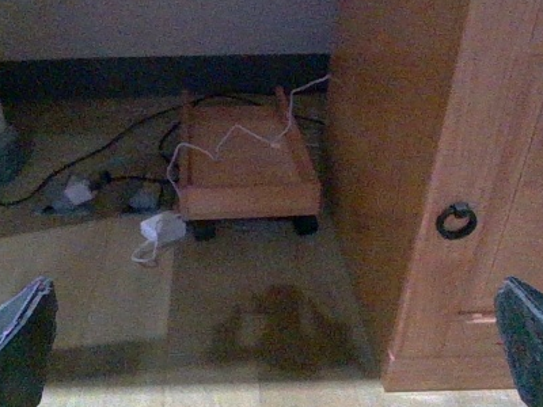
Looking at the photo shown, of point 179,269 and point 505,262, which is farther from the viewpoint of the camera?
point 179,269

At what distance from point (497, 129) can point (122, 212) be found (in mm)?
727

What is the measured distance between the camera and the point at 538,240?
0.60 metres

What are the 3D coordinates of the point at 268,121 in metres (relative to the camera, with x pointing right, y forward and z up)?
(-0.010, 1.312, 0.200)

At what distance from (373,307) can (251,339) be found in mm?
182

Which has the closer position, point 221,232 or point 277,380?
point 277,380

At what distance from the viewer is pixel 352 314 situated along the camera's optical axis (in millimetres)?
841

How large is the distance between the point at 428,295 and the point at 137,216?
598 millimetres

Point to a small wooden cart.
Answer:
(243, 164)

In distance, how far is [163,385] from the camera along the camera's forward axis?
0.72 metres

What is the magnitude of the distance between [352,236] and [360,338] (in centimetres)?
15.0

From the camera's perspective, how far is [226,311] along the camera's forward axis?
83.8 cm

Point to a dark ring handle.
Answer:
[456, 221]

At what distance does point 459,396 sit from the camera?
28.59 inches

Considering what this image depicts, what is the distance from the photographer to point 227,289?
2.876 ft

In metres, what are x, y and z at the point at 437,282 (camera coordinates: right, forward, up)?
(0.185, 0.626, -0.088)

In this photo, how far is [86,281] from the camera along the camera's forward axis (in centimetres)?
87.9

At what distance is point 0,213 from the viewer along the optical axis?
1030 millimetres

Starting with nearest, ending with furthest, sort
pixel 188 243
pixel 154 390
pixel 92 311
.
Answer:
pixel 154 390
pixel 92 311
pixel 188 243
